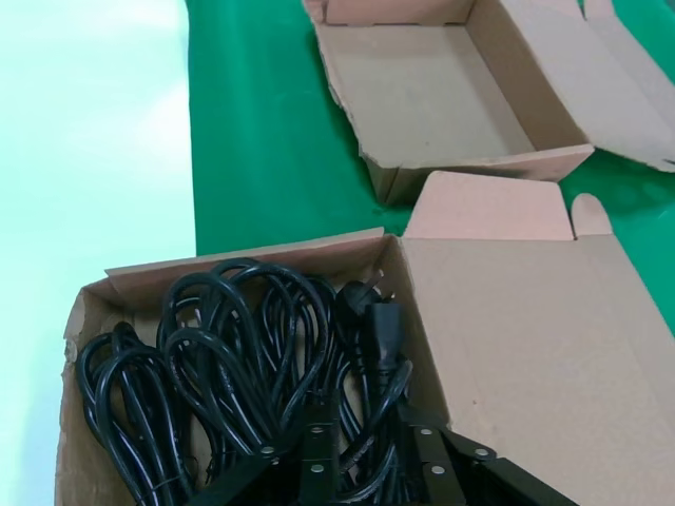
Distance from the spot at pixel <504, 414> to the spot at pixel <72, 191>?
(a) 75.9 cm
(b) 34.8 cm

(b) 34.8 cm

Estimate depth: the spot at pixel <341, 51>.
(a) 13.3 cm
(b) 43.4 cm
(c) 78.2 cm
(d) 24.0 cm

(b) 43.4 cm

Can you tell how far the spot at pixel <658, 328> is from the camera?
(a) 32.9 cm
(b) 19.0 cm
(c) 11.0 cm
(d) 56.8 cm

(a) 32.9 cm

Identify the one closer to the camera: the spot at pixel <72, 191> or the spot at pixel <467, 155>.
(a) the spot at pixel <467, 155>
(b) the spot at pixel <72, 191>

(b) the spot at pixel <72, 191>

